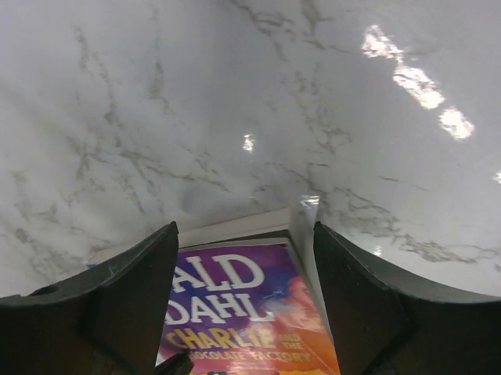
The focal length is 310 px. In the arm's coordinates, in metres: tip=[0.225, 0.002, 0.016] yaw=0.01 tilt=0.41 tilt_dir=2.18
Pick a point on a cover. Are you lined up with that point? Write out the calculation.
Cover: at (243, 312)
Going straight down, the gripper lands at: (245, 230)
Offset right in the picture ≈ 0.000 m
Offset up in the picture ≈ -0.053 m
Picture right, in the arm's axes = (cos(yaw), sin(yaw)) = (cos(0.01), sin(0.01)) = (1.000, 0.010)
Picture up, in the arm's axes = (-sin(yaw), cos(yaw)) = (-0.010, 1.000)
Move = offset right × picture right + offset up × picture up = 0.000 × (1.000, 0.010) + (-0.053) × (-0.010, 1.000) = (0.001, -0.053) m
Target = tip + move = (0.225, 0.002) + (0.001, -0.053) = (0.226, -0.051) m
Length of the move = √(0.001² + (-0.053)²) = 0.053 m
Lined up (within 0.02 m)? 0.053 ≥ 0.02, so no
